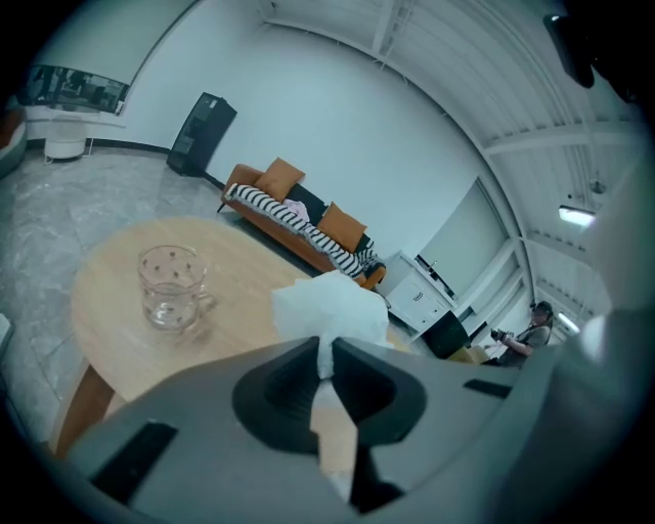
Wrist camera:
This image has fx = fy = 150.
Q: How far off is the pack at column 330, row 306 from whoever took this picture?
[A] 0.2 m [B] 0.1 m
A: [B] 0.1 m
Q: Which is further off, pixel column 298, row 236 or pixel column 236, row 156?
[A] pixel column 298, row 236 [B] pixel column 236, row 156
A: [B] pixel column 236, row 156
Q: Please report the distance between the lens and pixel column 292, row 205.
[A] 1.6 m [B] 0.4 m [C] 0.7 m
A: [A] 1.6 m
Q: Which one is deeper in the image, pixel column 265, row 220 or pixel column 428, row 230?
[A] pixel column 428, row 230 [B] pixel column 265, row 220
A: [A] pixel column 428, row 230
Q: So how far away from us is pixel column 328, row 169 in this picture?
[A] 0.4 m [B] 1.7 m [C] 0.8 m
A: [B] 1.7 m
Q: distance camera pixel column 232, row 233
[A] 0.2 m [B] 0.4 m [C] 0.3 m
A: [B] 0.4 m
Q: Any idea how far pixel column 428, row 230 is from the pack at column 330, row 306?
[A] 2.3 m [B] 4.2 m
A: [A] 2.3 m
